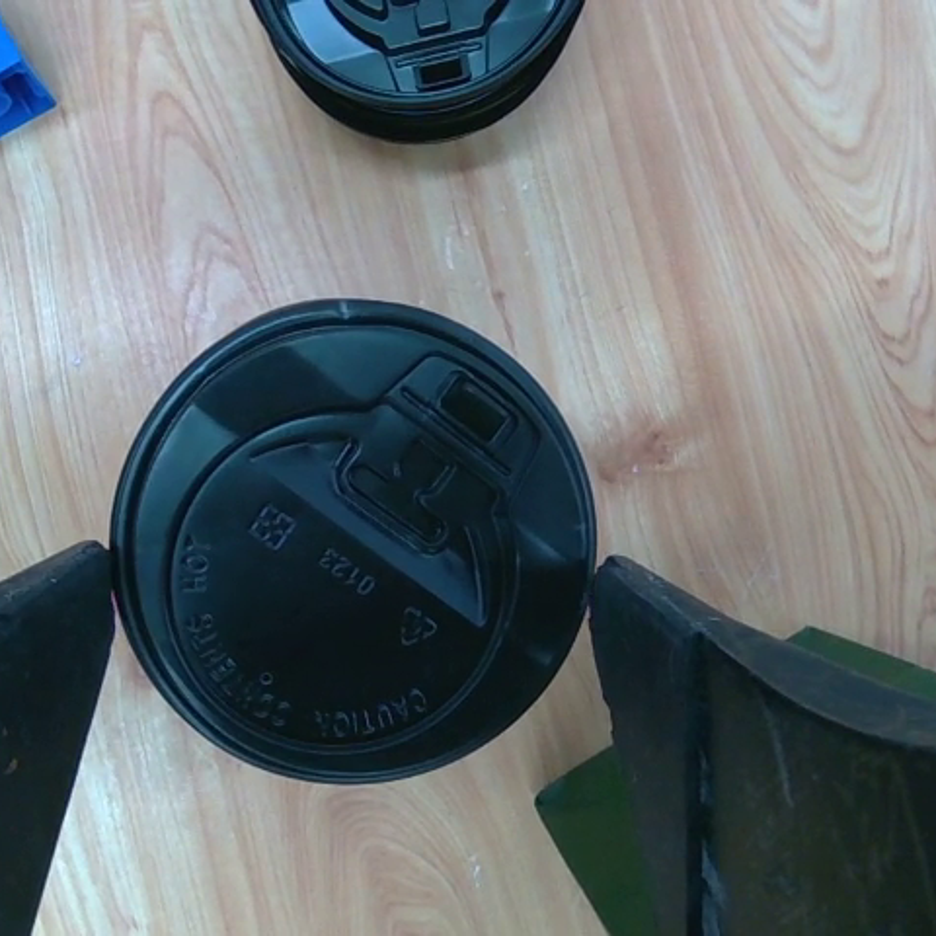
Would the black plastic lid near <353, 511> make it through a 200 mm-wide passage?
Yes.
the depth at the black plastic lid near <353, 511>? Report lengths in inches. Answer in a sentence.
The camera is separated from the black plastic lid near <353, 511> by 5.5 in.
